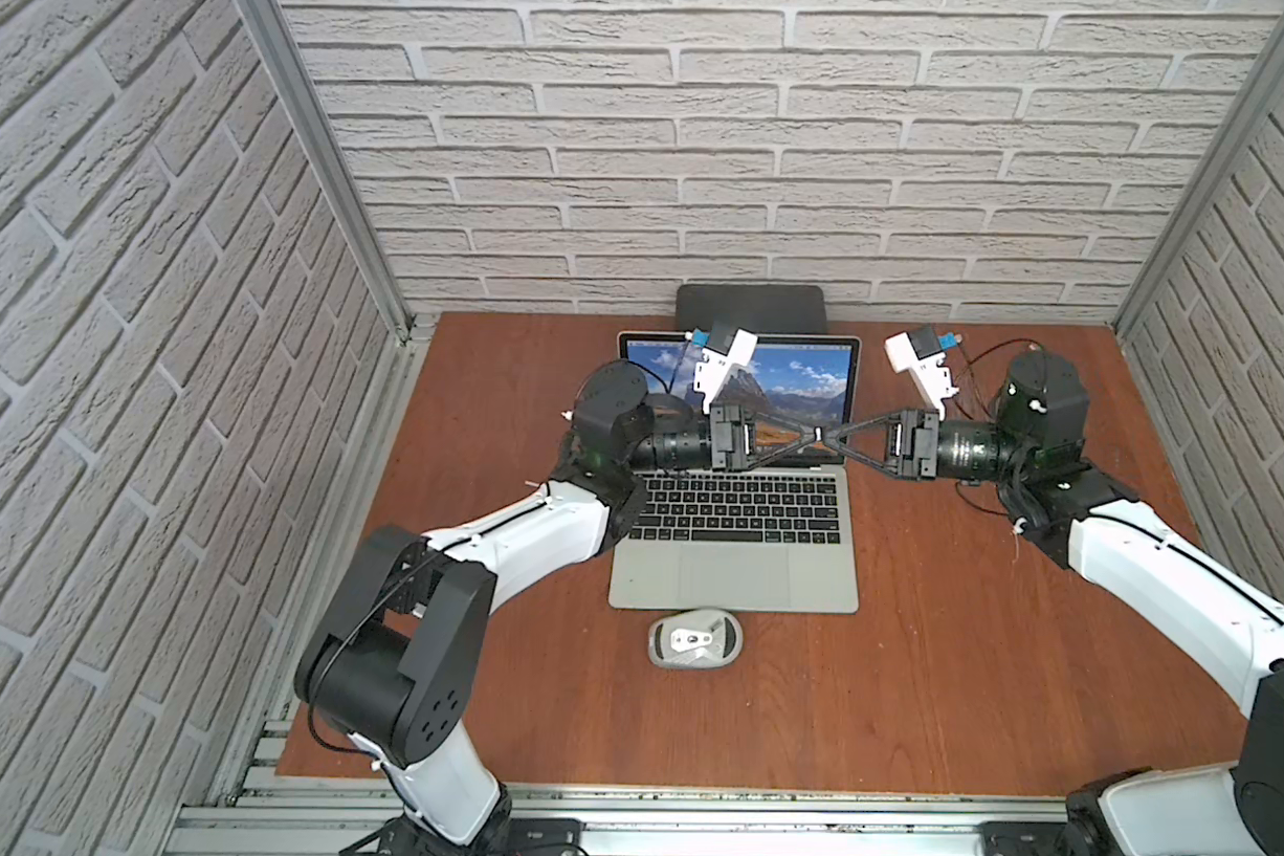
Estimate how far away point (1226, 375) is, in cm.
102.7
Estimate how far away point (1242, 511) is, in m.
0.992
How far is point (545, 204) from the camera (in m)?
1.103
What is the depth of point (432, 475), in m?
1.046
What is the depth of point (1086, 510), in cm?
60.2
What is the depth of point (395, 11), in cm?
88.8
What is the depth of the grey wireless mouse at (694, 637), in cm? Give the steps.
Edge pixels: (644, 637), (743, 637)
Physical size ≈ 11.3 cm
Size in pixels = 743 − 644 = 99 px
Focal length ≈ 760 px
Depth = focal length × physical size / size in pixels = 760 × 11.3 / 99 = 86.7 cm
